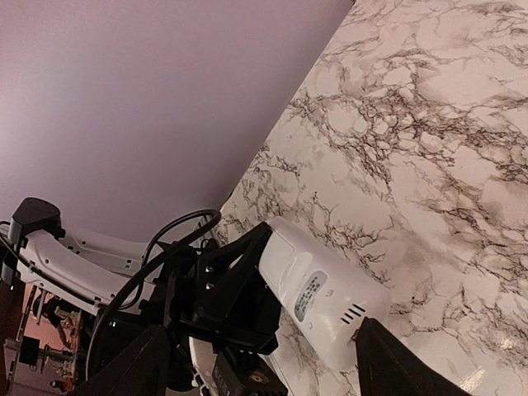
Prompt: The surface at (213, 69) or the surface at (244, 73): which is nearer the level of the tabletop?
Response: the surface at (244, 73)

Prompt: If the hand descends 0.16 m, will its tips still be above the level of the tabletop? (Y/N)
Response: Y

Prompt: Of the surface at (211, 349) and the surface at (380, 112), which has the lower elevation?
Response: the surface at (380, 112)

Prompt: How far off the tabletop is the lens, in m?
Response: 0.305 m

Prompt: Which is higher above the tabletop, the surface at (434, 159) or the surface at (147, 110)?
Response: the surface at (147, 110)

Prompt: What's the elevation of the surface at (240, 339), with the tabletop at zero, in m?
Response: 0.165 m

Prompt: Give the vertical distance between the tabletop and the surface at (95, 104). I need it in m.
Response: 0.373 m

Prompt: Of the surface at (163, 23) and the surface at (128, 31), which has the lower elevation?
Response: the surface at (163, 23)

